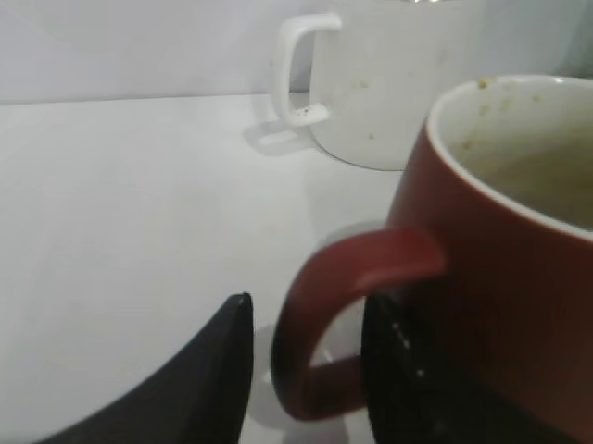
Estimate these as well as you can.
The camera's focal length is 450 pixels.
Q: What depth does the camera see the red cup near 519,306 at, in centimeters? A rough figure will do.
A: 9
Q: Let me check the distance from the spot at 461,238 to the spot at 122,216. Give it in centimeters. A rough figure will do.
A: 16
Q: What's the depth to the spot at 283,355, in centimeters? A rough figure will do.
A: 11
